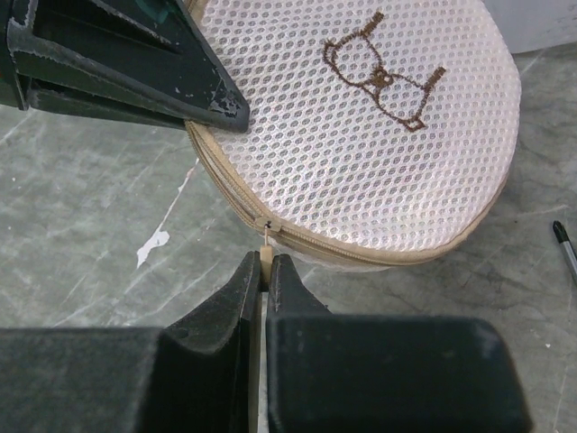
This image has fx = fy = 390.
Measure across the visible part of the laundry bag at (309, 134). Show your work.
True size ≈ 14.9 cm
Edge pixels: (189, 134), (516, 134)
Size in pixels = 516 - 189 = 327 px
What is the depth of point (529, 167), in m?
0.267
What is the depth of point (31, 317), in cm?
29.4
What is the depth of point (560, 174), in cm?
26.2
